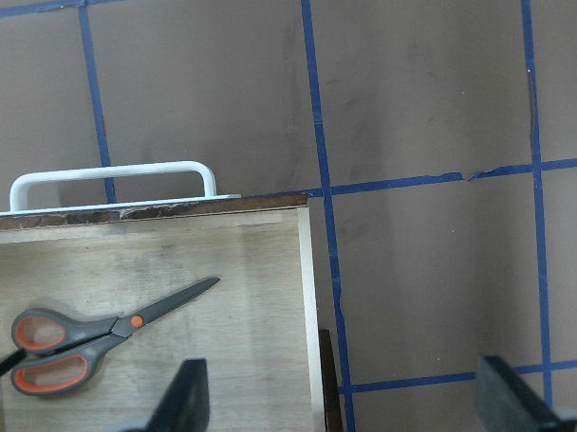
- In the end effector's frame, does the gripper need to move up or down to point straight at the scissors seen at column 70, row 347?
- down
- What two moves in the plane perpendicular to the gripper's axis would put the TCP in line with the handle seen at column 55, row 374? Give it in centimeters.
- left: 22.7 cm, then down: 10.7 cm
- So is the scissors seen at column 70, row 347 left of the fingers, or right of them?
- left
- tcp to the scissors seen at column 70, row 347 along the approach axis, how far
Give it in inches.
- 8.1 in
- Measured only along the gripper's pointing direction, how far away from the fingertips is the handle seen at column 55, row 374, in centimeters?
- 20.7 cm
